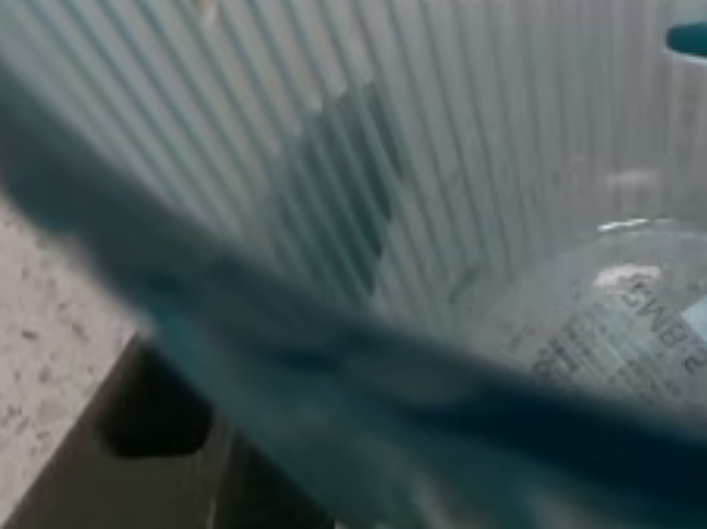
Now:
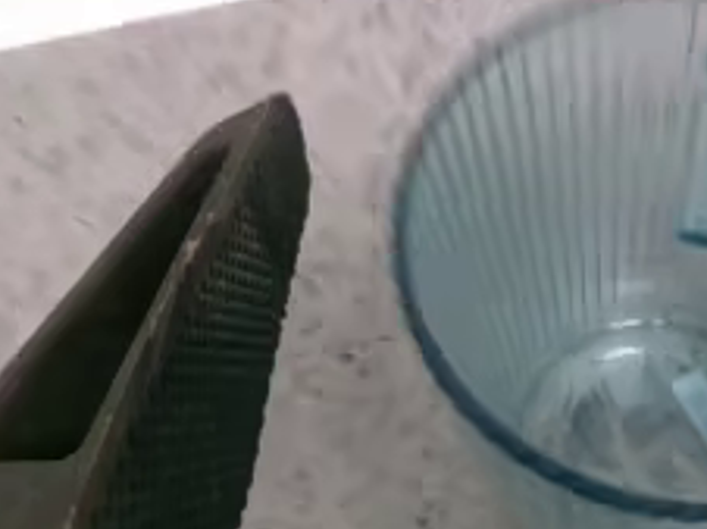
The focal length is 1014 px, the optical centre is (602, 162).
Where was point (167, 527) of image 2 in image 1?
on the gripper
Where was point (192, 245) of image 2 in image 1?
on the gripper
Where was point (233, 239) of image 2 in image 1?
on the gripper
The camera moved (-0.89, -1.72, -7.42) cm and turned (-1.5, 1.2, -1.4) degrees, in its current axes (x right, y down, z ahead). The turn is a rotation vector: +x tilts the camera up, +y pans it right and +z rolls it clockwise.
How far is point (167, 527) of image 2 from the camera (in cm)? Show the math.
In image 1: it moves with the camera, so can't triangulate
Depth by eye ~ 8.2 cm
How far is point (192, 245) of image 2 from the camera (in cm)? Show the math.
In image 1: it moves with the camera, so can't triangulate
Depth by eye ~ 9.1 cm
